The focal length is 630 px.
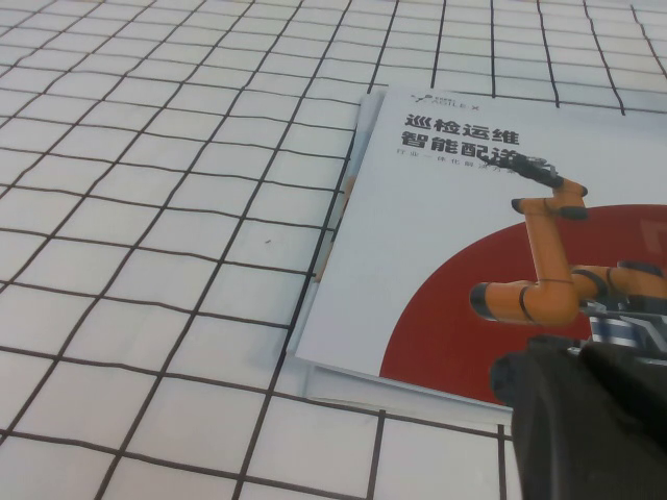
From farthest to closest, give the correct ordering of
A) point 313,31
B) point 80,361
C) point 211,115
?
point 313,31 → point 211,115 → point 80,361

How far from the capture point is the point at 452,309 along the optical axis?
0.984 ft

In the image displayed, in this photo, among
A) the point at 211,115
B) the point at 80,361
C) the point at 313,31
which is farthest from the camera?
the point at 313,31

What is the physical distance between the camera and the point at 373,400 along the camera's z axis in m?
0.262

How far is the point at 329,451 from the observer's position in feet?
0.804

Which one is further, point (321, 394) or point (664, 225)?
point (664, 225)

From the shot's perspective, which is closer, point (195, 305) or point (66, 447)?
point (66, 447)

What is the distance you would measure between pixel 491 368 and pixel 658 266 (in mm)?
124

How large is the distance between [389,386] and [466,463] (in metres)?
0.043

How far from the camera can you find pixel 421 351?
27.9 centimetres

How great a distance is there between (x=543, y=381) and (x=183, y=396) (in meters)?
0.194

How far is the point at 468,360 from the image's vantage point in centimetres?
27.6

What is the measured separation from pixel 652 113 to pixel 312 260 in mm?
312

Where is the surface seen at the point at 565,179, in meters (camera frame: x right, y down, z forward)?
(0.148, -0.049, 0.394)

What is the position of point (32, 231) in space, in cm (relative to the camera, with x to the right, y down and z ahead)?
(-16.1, -1.5, 34.8)

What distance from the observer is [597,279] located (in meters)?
0.322

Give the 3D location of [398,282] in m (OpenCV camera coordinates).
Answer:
(0.035, 0.012, 0.312)

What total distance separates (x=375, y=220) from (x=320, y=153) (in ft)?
0.292

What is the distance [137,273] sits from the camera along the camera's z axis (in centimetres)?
32.2

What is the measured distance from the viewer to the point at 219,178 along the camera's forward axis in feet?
1.282

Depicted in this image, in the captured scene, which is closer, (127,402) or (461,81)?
(127,402)

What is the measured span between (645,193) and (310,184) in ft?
0.666

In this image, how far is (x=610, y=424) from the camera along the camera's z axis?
0.282 ft
